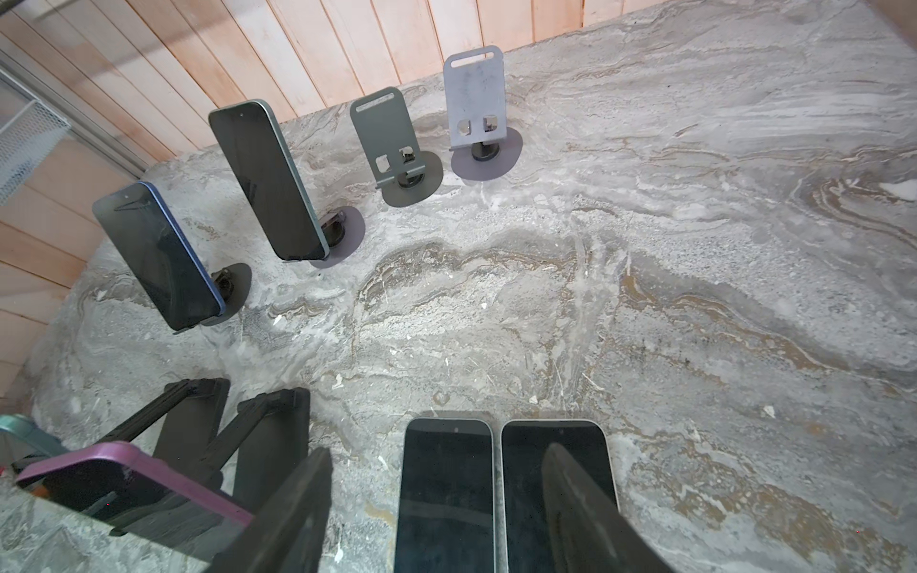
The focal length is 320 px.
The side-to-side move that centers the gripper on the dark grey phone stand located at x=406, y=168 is 0.041 m to the left.
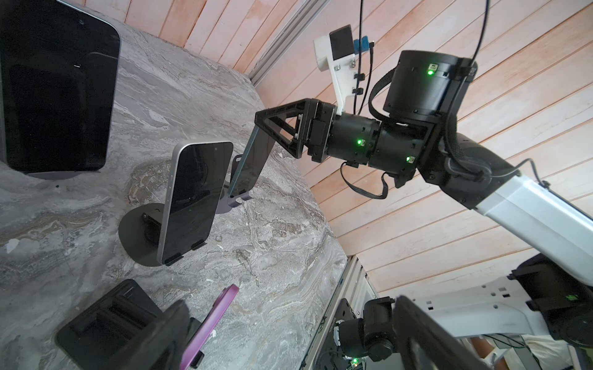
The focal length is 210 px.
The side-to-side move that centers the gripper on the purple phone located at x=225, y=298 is 0.050 m to the left.
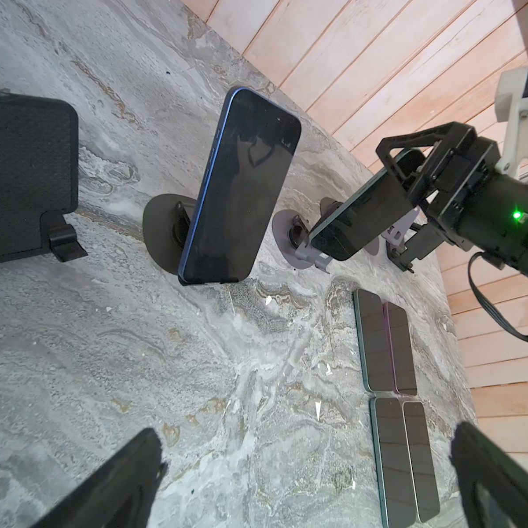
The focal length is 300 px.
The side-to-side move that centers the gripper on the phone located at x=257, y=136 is 0.036 m to the left.
